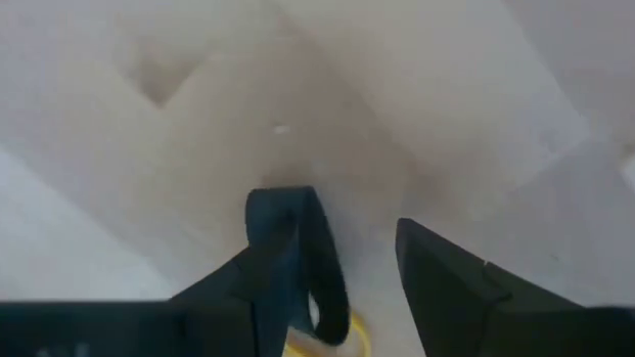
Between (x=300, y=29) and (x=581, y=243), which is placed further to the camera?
(x=581, y=243)

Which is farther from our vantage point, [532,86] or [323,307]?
[323,307]

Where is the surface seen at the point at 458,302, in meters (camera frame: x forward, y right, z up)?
(0.070, 0.030, -0.026)

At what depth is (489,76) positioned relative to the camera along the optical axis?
0.097m

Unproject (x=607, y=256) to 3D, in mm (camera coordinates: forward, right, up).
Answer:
(116, 103, -27)

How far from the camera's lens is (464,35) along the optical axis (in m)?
0.094

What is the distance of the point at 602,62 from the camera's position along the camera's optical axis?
3.76 inches

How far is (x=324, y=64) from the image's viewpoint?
0.097m

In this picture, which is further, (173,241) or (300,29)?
(173,241)

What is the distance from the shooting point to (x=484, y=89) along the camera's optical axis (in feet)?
0.323

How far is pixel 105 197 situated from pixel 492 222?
5.17 inches

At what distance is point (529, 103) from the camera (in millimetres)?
99

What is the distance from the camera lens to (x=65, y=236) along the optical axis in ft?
0.383

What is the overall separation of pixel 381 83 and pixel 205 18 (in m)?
0.054

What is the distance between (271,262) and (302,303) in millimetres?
50

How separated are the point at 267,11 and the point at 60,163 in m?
0.083

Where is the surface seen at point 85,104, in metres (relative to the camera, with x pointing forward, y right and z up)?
(0.102, -0.072, 0.023)

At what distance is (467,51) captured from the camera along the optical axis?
0.095m

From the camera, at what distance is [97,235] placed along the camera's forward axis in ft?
0.382

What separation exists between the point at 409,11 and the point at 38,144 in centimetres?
12.2
